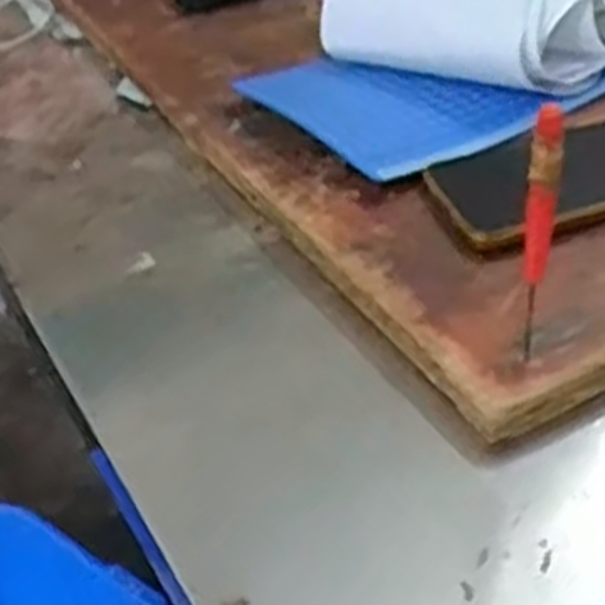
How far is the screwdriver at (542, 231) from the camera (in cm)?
44.6
